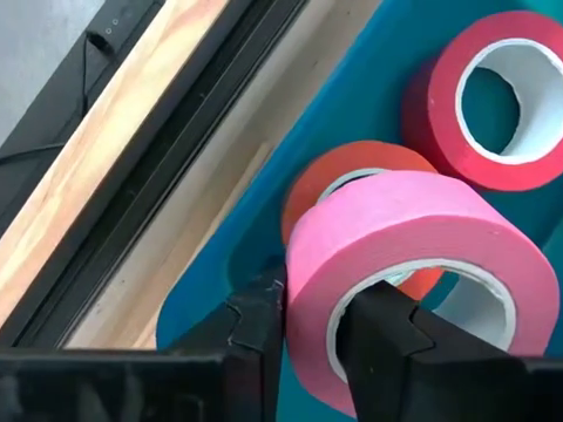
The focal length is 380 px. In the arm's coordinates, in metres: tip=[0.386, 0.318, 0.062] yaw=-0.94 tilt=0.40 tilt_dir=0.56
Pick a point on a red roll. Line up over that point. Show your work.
Red roll: pixel (517, 45)
Spot straight below the gripper: (308, 280)
Offset right in the picture ≈ 0.074 m
Offset up in the picture ≈ 0.077 m
Picture right, in the arm's axes = (cos(yaw), sin(yaw)) = (cos(-0.94), sin(-0.94)) = (0.590, -0.808)
Picture up, in the arm's axes = (-sin(yaw), cos(yaw)) = (0.808, 0.590)
Move = offset right × picture right + offset up × picture up = 0.074 × (0.590, -0.808) + 0.077 × (0.808, 0.590) = (0.106, -0.014) m
Goal = tip + move = (0.386, 0.318) + (0.106, -0.014) = (0.492, 0.304) m
Distance to move = √(0.106² + (-0.014)²) = 0.107 m
Lined up already (within 0.02 m)? 0.107 ≥ 0.02, so no
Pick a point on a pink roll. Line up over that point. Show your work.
Pink roll: pixel (405, 222)
Spot straight below the gripper: (308, 280)
Offset right in the picture ≈ 0.015 m
Offset up in the picture ≈ 0.016 m
Picture right, in the arm's axes = (cos(yaw), sin(yaw)) = (cos(-0.94), sin(-0.94)) = (0.590, -0.808)
Picture up, in the arm's axes = (-sin(yaw), cos(yaw)) = (0.808, 0.590)
Move = offset right × picture right + offset up × picture up = 0.015 × (0.590, -0.808) + 0.016 × (0.808, 0.590) = (0.022, -0.003) m
Goal = tip + move = (0.386, 0.318) + (0.022, -0.003) = (0.408, 0.315) m
Distance to move = √(0.022² + (-0.003)²) = 0.022 m
Lined up already (within 0.02 m)? 0.022 ≥ 0.02, so no
